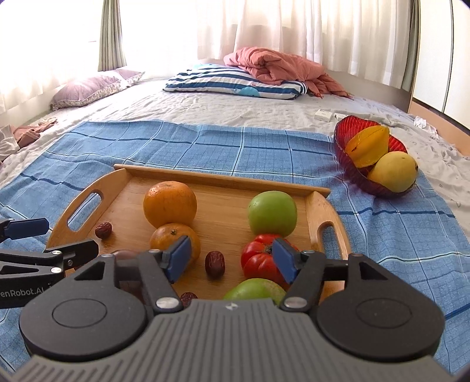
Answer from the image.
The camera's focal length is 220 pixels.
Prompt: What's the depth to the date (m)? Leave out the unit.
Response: 0.219

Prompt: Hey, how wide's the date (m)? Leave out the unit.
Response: 0.022

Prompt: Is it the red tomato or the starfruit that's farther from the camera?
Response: starfruit

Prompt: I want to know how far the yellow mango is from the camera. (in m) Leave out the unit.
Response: 0.324

